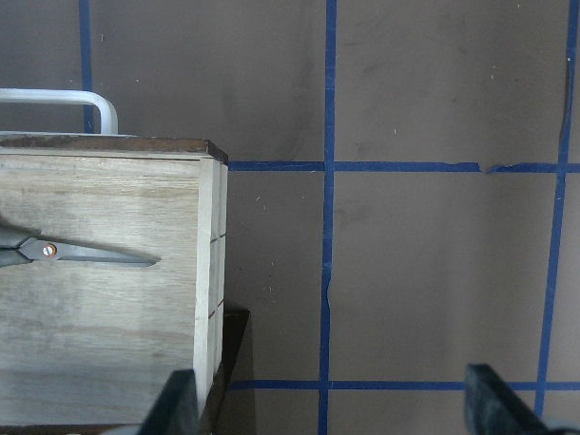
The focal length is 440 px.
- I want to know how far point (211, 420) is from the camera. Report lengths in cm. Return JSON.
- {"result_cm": 28.0}
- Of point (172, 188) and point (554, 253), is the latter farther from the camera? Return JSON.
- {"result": true}
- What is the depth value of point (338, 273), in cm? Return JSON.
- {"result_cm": 46.5}
